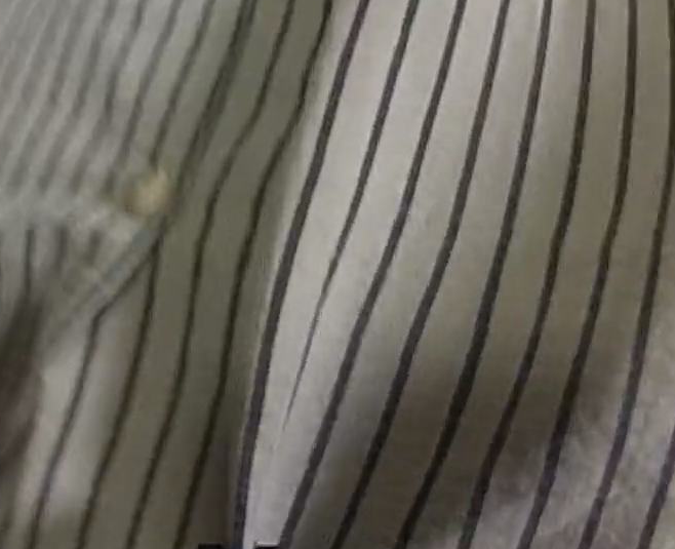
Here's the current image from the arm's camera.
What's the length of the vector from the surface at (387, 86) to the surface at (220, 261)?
2.4 inches
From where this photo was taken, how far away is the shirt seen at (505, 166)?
5.6 inches
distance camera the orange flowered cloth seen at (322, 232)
Not in view
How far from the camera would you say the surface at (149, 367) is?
5.7 inches
